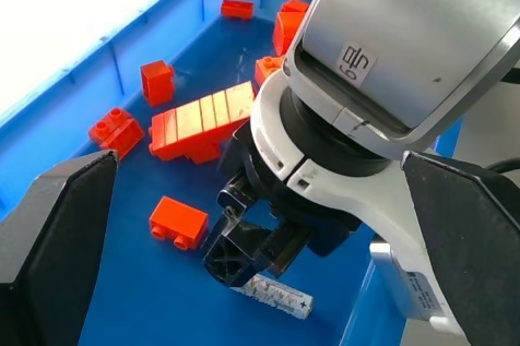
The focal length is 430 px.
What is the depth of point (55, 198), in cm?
7.0
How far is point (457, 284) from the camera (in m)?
0.081
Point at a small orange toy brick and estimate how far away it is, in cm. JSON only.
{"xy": [176, 222], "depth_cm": 23.1}
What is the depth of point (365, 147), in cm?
13.5
